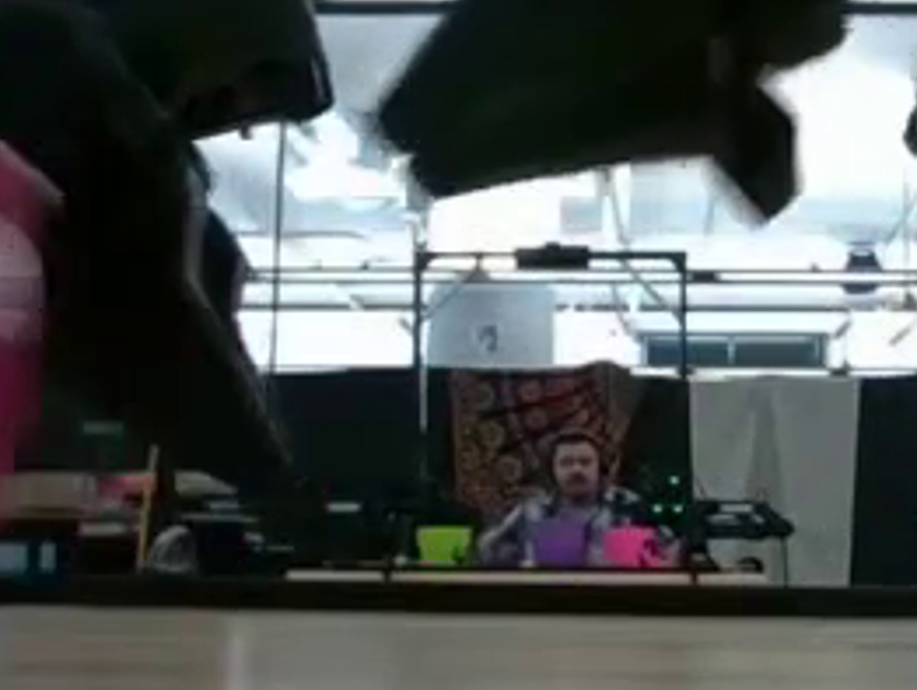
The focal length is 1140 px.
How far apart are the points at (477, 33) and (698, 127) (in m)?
0.058
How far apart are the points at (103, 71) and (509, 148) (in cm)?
8.7
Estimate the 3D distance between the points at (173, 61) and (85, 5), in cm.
2.4
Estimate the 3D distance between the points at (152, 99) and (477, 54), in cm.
11.1
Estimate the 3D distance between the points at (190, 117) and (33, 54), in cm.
10.7
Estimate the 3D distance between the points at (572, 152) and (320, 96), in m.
0.098
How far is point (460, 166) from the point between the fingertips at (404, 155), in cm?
1.4
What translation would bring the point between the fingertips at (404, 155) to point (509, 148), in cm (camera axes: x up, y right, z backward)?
0.4, 2.2, -0.9
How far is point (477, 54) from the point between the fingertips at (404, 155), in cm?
3.1
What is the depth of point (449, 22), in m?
0.237
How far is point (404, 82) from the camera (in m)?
0.240
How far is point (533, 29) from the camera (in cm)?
23.1
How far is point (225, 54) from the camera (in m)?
0.283
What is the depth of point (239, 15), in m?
0.284
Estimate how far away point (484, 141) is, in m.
0.264
